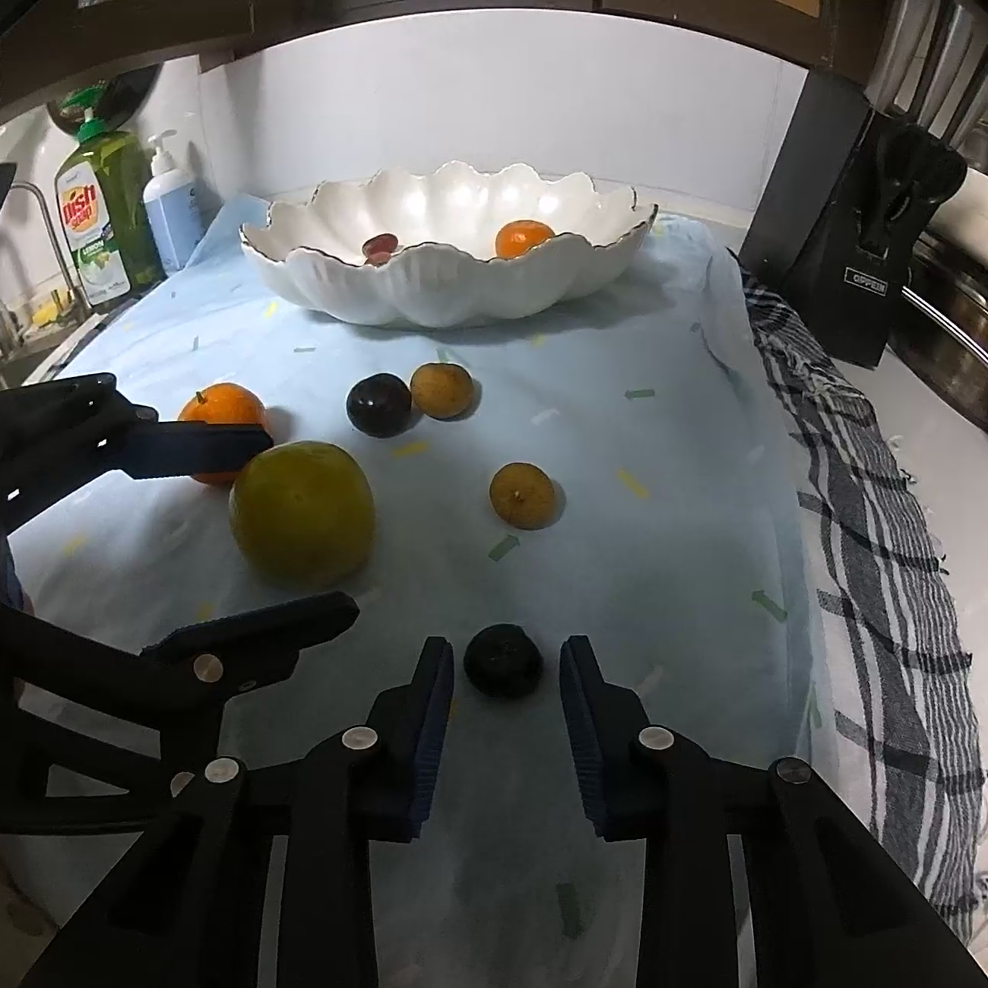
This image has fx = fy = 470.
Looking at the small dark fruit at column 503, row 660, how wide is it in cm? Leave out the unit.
2.0

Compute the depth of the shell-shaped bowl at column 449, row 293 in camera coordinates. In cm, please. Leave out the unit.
19.9

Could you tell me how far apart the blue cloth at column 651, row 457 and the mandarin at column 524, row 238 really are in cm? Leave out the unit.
19.4

